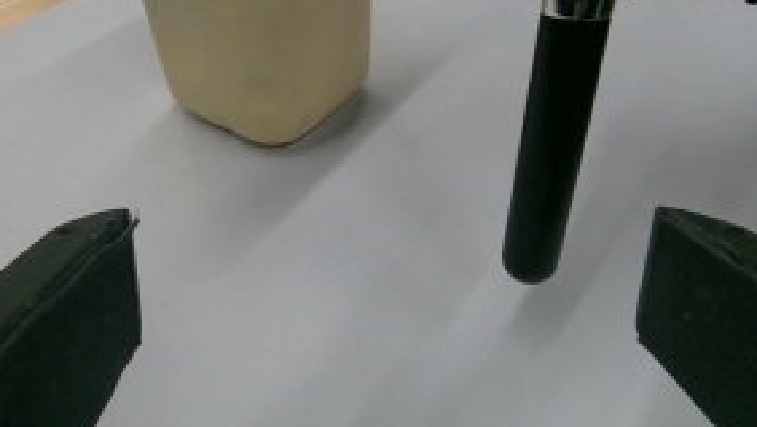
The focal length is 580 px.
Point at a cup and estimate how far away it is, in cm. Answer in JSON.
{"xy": [250, 1], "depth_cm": 21.2}
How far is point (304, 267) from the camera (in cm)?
22.2
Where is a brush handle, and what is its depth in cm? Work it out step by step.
Location: (557, 132)
Edge pixels: (522, 140), (583, 150)
Size in the image = √((583 - 522)² + (150 - 140)²) = 62 px
Real size ≈ 1.5 cm
Depth = focal length · real size / size in the image = 580 · 1.5 / 62 = 14.0 cm
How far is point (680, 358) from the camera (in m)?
0.086
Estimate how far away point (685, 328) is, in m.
0.084
